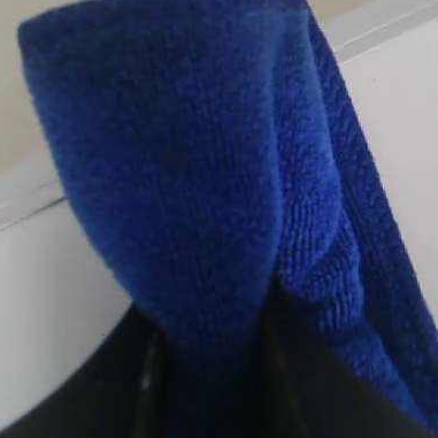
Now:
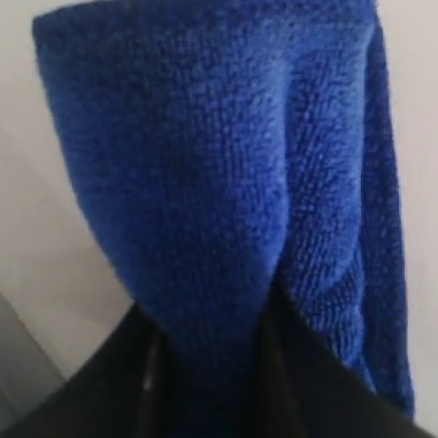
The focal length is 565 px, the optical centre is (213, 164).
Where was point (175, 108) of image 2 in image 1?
moved
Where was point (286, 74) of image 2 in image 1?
moved
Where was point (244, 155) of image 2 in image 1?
moved
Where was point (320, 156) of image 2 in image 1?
moved
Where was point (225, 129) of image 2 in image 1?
moved
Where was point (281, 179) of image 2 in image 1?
moved
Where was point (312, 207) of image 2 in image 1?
moved
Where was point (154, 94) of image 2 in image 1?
moved
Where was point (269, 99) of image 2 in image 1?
moved
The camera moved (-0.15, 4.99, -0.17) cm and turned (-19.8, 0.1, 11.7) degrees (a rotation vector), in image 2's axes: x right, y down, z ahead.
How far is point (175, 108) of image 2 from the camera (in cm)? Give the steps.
Match in image 1: it moved, so can't triangulate
Estimated depth ≈ 8.2 cm
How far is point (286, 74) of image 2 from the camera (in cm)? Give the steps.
Match in image 1: it moved, so can't triangulate
Estimated depth ≈ 9.4 cm
